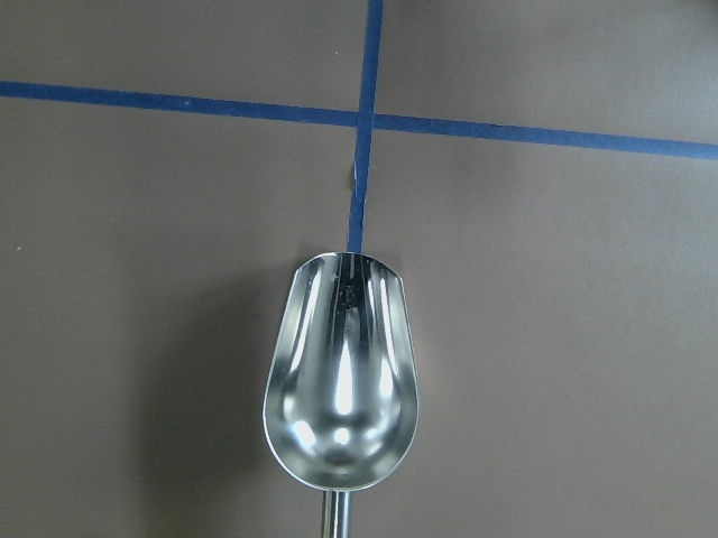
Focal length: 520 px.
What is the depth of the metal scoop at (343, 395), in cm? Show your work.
Physical span ≈ 14.9 cm
Edges: (323, 488), (374, 259)
Apparent span = √((374 − 323)² + (488 − 259)²) = 235 px
Distance = focal length × physical span ÷ apparent span = 520 × 14.9 ÷ 235 = 33.0 cm
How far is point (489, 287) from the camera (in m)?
0.360
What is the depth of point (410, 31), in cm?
34.4
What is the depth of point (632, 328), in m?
0.366
